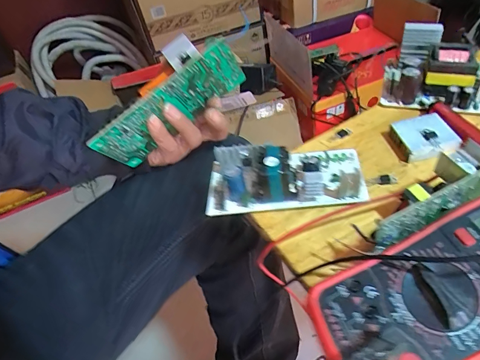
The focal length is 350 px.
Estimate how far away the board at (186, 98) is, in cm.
36.4
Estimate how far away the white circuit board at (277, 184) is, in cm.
33.2
